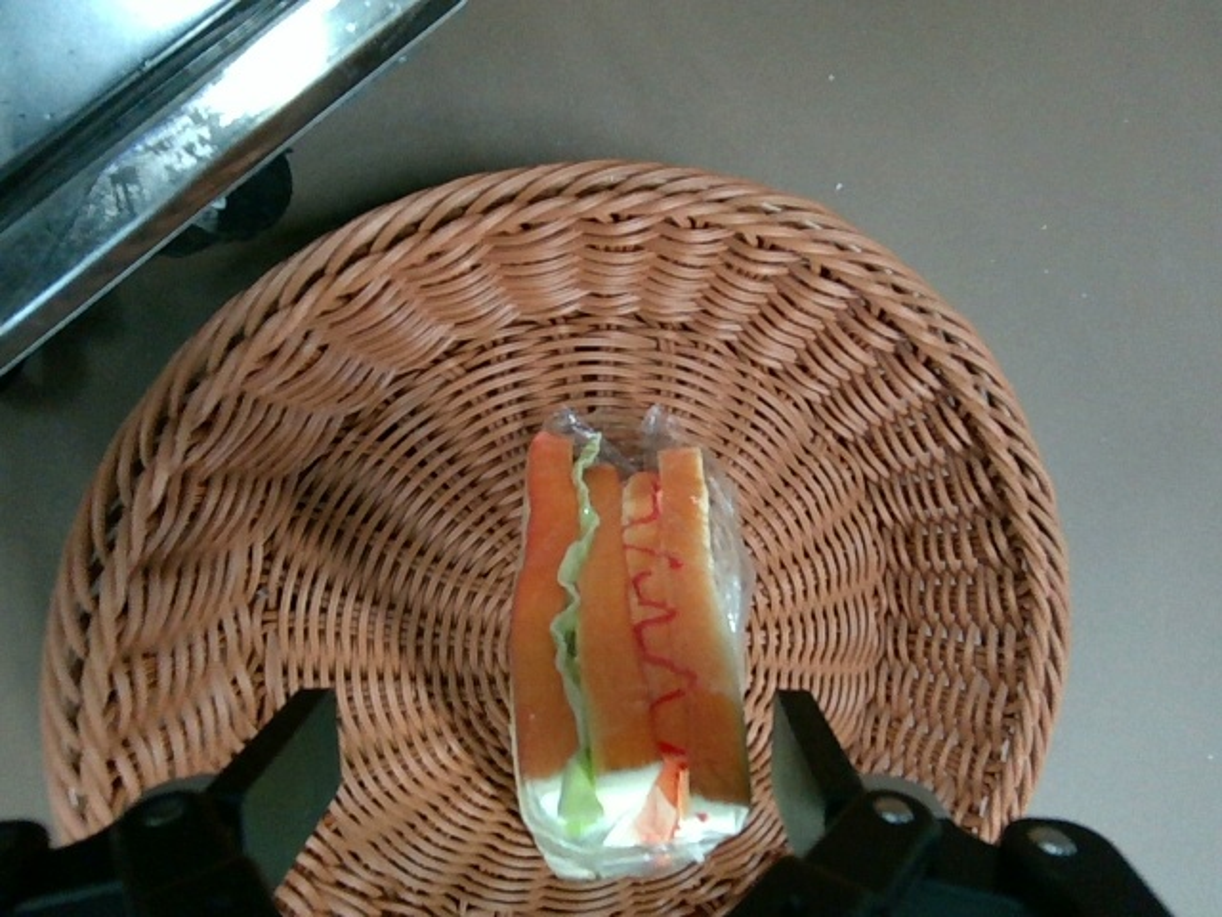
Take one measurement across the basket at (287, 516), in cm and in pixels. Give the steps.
Real size ≈ 27.7 cm
Opposite edges: (69, 538), (1060, 538)
Size in the image = 1060 - 69 = 991 px
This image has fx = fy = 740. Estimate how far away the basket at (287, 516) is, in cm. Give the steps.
Distance from the camera = focal length * real size / size in the image = 740 * 27.7 / 991 = 20.7 cm
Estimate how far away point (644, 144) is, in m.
0.24
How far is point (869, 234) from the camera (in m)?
0.27
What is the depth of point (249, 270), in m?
0.22
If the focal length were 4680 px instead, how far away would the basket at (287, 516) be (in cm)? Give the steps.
Distance from the camera = focal length * real size / size in the image = 4680 * 27.7 / 991 = 130.8 cm
